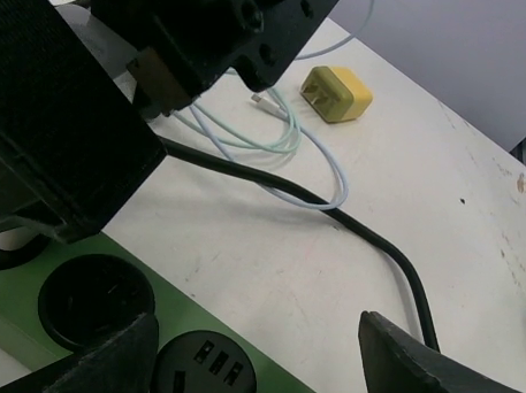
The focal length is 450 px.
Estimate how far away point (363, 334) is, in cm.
14.6
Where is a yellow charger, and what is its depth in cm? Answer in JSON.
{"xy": [335, 91], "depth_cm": 34.6}
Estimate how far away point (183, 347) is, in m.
0.156
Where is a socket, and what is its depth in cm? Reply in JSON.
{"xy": [204, 380], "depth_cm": 15.3}
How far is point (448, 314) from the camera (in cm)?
28.7
